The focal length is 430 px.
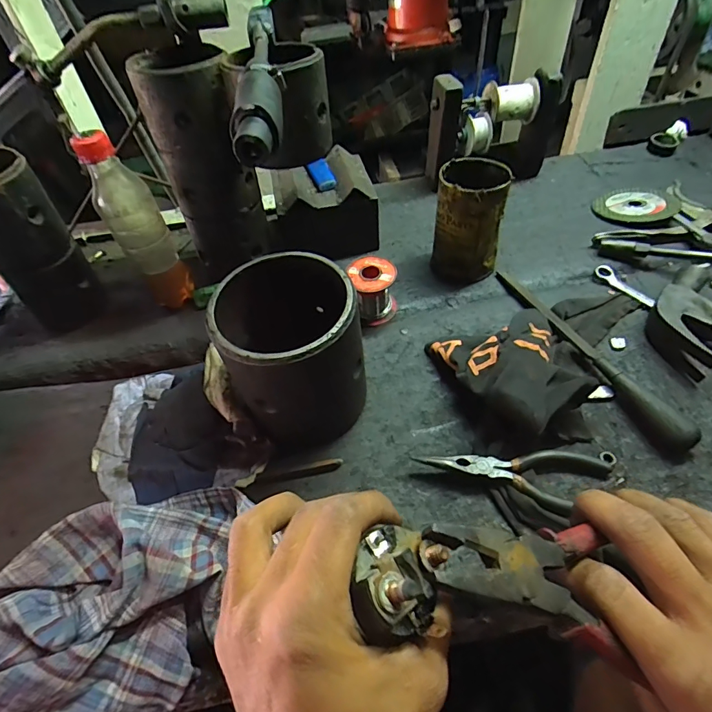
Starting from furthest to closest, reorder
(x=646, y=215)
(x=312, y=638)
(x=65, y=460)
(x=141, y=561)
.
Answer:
(x=646, y=215), (x=65, y=460), (x=141, y=561), (x=312, y=638)

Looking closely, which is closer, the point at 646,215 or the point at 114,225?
the point at 114,225

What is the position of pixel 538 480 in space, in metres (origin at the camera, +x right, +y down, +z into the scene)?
(0.146, 0.100, 0.343)

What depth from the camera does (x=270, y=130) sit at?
251 millimetres

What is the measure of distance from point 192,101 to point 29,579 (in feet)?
1.303

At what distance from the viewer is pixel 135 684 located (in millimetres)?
274

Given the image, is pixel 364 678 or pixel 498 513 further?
pixel 498 513

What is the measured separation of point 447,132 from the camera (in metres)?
0.581

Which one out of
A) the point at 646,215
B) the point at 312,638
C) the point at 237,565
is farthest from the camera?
the point at 646,215

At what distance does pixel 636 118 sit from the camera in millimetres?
700

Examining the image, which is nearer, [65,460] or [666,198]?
[65,460]

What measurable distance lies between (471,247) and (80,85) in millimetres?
485

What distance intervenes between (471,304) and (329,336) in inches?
9.82

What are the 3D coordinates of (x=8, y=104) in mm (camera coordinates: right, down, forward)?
(-359, -260, 441)

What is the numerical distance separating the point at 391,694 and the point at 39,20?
64.1cm

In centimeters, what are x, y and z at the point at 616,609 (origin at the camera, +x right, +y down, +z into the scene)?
(11.6, 11.3, 19.0)

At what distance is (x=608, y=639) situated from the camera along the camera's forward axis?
190mm

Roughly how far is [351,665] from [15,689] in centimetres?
23.1

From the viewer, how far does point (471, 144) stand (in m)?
0.588

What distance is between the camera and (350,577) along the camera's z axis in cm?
18.0

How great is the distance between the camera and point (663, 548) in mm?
197

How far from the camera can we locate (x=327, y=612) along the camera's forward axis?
169 mm

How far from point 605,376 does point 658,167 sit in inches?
20.15
